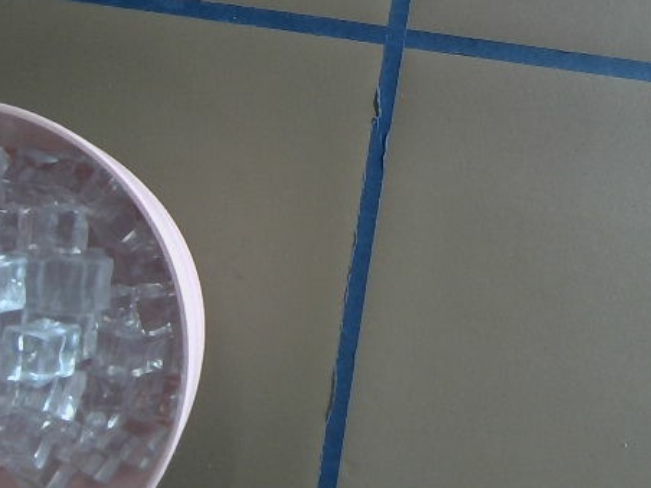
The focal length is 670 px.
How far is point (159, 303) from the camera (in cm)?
30.1
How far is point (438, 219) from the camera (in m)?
0.357
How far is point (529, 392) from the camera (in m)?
0.354
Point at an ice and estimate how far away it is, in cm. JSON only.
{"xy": [38, 349], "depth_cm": 29.7}
